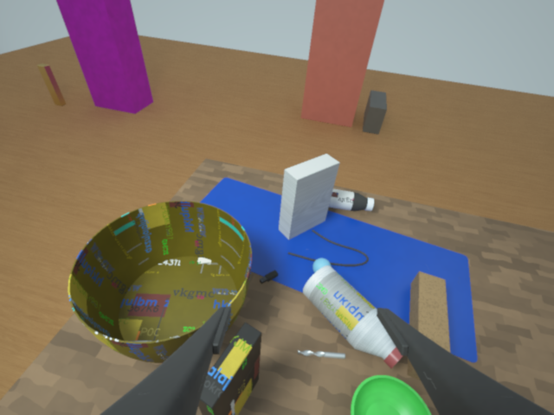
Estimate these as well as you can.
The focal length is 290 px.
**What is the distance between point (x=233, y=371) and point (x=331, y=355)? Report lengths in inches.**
8.2 in.

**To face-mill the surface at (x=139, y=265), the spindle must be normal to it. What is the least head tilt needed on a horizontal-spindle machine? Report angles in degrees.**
20°.

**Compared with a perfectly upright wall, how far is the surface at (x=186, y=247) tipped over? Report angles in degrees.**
20°.

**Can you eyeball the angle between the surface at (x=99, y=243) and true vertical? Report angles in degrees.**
2°.

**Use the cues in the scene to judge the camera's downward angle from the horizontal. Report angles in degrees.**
42°.

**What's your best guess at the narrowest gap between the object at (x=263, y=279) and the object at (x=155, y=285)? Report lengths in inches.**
1.5 in.

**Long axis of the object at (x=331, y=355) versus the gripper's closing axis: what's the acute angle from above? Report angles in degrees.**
3°.

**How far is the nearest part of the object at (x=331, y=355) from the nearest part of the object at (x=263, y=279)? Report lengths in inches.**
5.0 in.

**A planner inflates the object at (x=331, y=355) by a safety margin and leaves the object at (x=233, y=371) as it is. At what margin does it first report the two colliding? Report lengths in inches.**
2.6 in.

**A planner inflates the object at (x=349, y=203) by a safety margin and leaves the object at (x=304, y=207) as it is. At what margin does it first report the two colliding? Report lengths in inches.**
0.7 in.

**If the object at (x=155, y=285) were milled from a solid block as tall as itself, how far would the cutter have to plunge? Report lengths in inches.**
4.7 in.

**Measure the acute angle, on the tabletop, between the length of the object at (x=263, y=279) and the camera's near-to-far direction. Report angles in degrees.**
51°.

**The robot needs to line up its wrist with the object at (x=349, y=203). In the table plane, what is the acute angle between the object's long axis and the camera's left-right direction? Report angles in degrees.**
11°.

